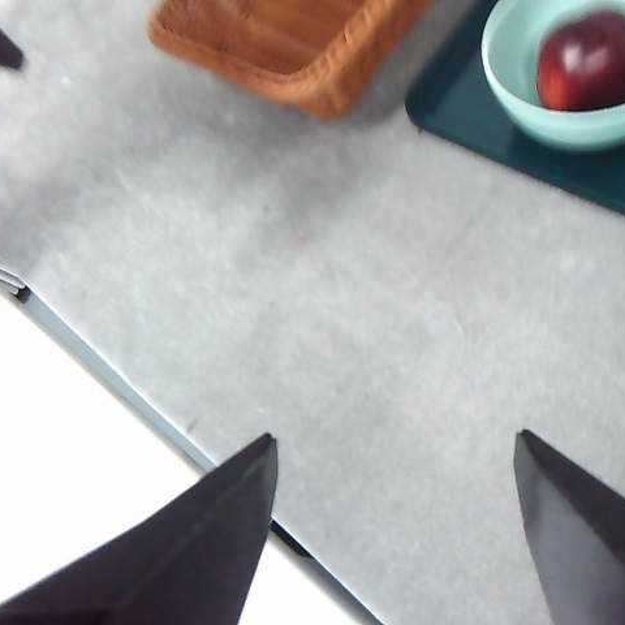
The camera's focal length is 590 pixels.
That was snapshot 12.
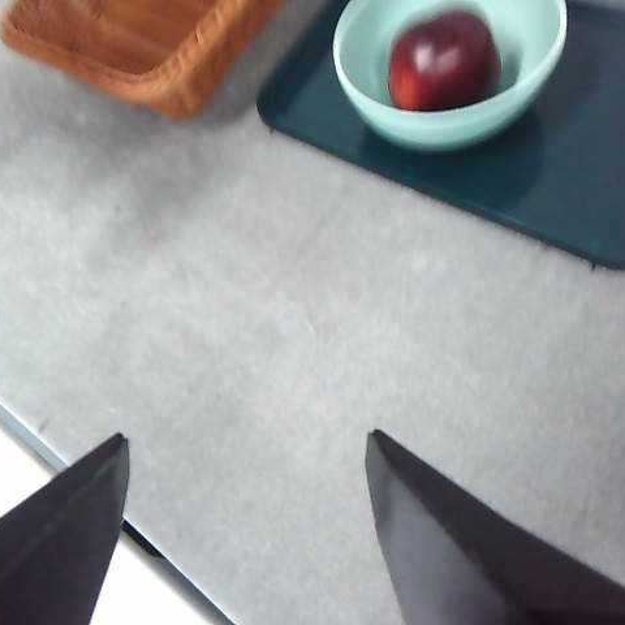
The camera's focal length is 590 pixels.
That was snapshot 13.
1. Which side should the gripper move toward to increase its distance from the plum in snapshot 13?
Left.
